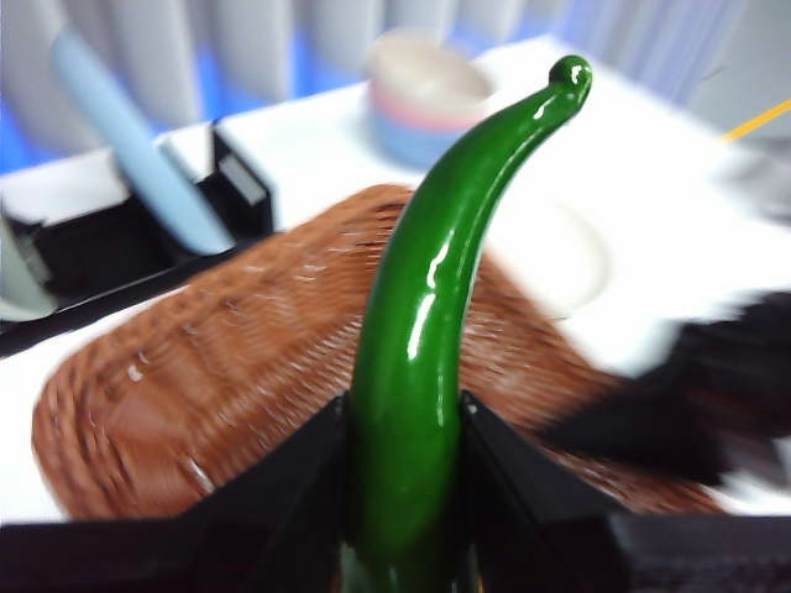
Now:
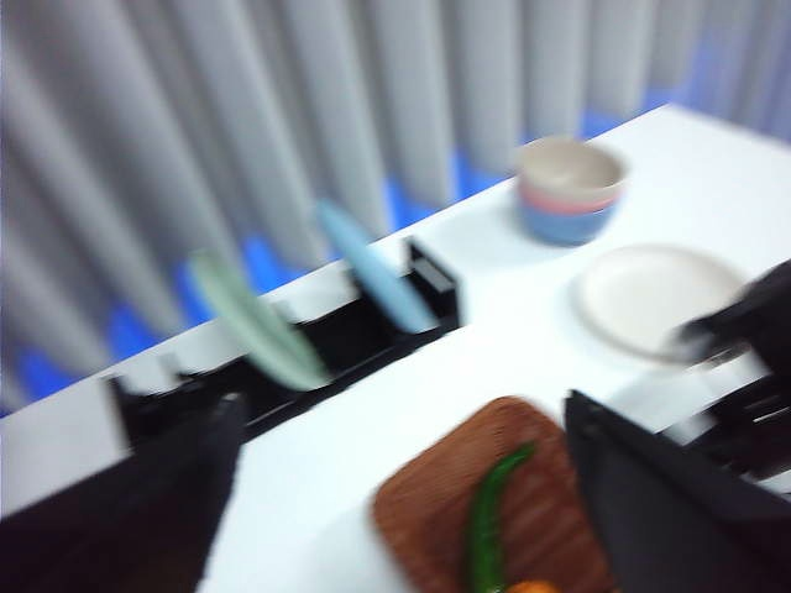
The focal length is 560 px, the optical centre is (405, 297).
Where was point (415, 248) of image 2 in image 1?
[221, 141]
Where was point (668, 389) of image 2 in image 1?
hidden
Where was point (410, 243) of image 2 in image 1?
[215, 133]
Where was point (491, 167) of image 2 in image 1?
[343, 63]
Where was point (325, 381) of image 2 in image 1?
[56, 309]
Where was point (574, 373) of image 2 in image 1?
hidden
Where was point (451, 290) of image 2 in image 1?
[264, 202]
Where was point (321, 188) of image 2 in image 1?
[96, 37]
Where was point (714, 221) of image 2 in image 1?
[579, 168]
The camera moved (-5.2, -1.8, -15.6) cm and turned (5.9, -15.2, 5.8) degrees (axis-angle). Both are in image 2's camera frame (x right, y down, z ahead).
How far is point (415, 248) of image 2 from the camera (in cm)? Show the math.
Match in image 1: (221, 141)
Lens distortion: small
Without the rotation = (221, 141) rotated by (-5.9, 15.2, -5.8) degrees = (367, 219)
Disparity in x = 367 - 415 = -48 px
Pixels from centre = 367 - 405 = -38 px
Depth = (focal length · move right - pixels from centre · move ahead) / disparity = (560 · (-5.2) - (-38) · (-15.6)) / (-48) = (-2912 - 592.8) / (-48) = -3504.8 / (-48) = 73.0 cm
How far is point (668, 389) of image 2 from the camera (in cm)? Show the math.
Match in image 1: hidden, so can't triangulate
Estimated depth ≈ 62.3 cm
